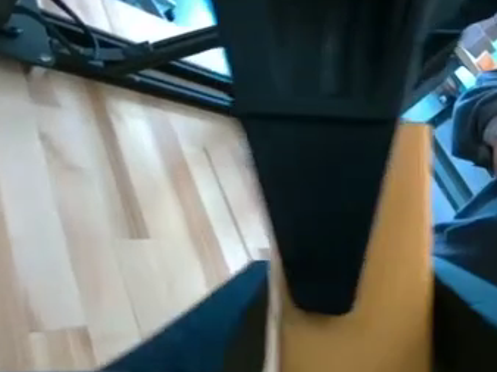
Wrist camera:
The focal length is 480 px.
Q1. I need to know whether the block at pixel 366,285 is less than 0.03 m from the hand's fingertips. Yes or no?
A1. Yes

